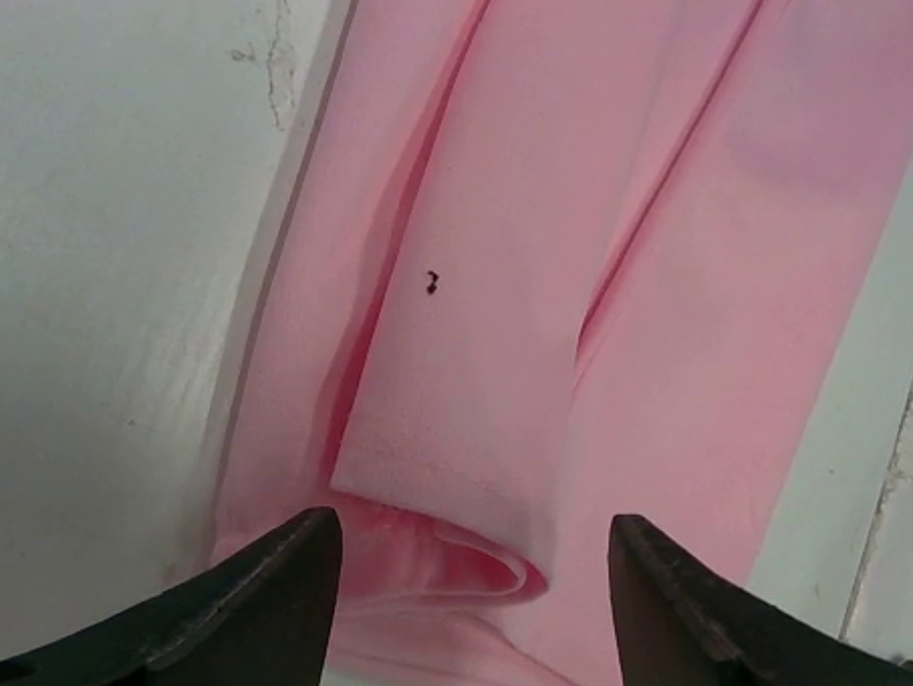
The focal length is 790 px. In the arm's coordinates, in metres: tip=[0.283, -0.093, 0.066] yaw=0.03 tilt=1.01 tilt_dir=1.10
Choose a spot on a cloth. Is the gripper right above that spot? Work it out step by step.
Cloth: at (603, 176)
Spot straight below the gripper: (430, 519)
Gap right in the image ~ 0.065 m
Gap up in the image ~ 0.084 m
Image right, in the arm's axes = (cos(yaw), sin(yaw)) = (cos(0.03), sin(0.03)) = (1.000, 0.030)
Image up, in the arm's axes = (-sin(yaw), cos(yaw)) = (-0.030, 1.000)
Move = gap right * image right + gap up * image up = 0.065 * (1.000, 0.030) + 0.084 * (-0.030, 1.000) = (0.062, 0.086) m
Goal = tip + move = (0.283, -0.093) + (0.062, 0.086) = (0.345, -0.007) m
Distance to move = sqrt(0.062**2 + 0.086**2) = 0.106 m
Lined up (within 0.02 m)? 0.106 >= 0.02, so no
